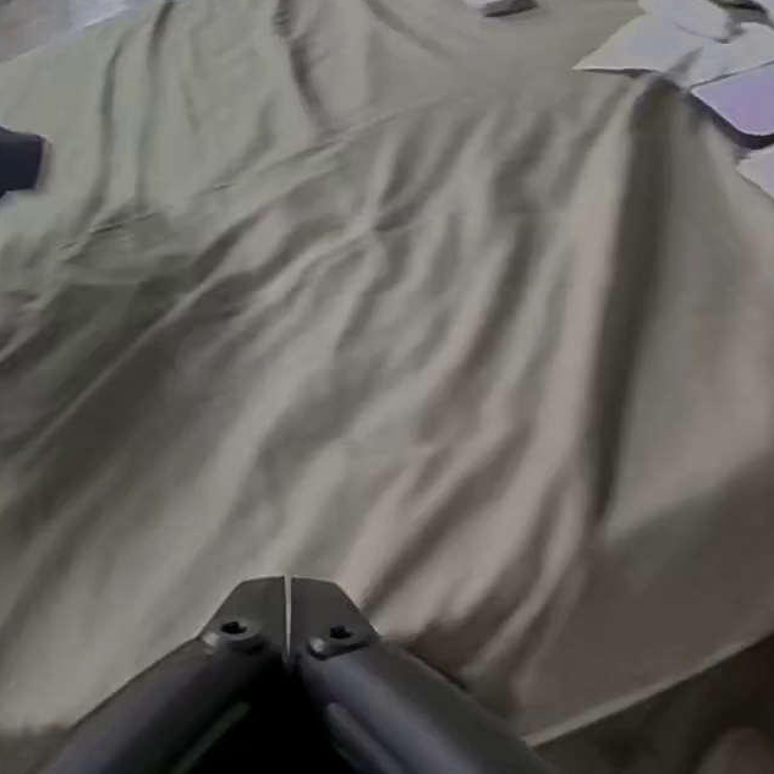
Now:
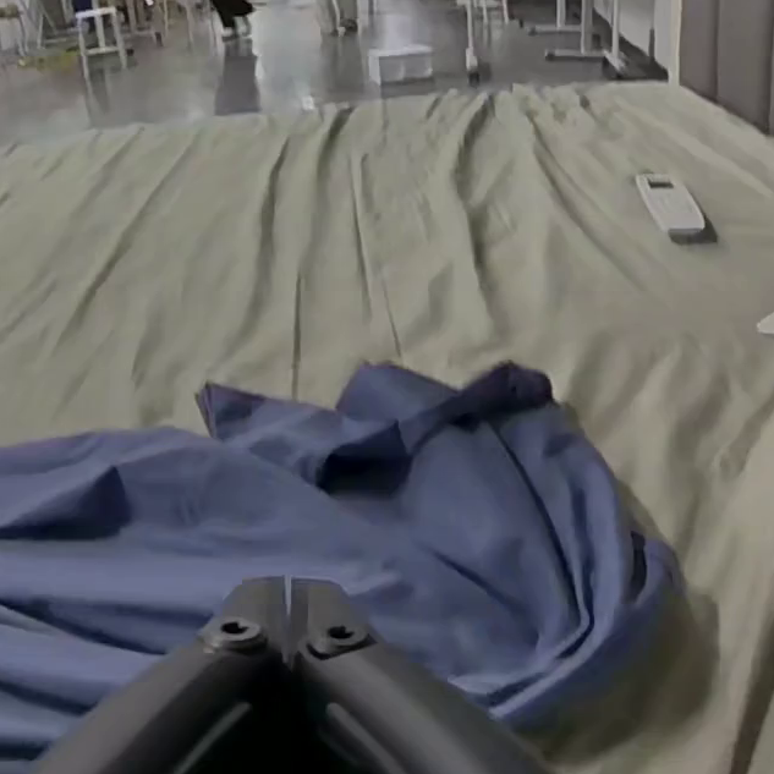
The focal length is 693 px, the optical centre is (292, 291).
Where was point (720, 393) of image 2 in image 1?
[545, 131]
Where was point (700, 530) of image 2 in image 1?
[534, 251]
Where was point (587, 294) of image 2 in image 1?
[407, 82]
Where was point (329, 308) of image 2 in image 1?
[167, 162]
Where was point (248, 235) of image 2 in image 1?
[91, 126]
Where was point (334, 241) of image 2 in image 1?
[168, 106]
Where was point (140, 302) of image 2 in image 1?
[1, 213]
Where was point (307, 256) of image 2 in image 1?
[145, 126]
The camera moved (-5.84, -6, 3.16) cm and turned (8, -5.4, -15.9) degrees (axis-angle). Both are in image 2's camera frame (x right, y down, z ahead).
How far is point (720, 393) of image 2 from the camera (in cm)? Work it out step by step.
In image 1: (545, 131)
Lens distortion: too large to triangulate
Estimated depth ≈ 40.8 cm
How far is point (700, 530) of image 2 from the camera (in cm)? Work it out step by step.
In image 1: (534, 251)
Lens distortion: too large to triangulate
Estimated depth ≈ 31.8 cm
